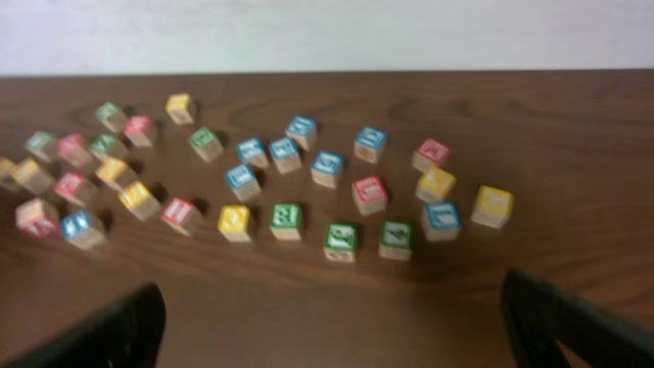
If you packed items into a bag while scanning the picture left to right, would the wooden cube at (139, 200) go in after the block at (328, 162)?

No.

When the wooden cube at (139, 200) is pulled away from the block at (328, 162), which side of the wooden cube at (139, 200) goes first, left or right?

Left.

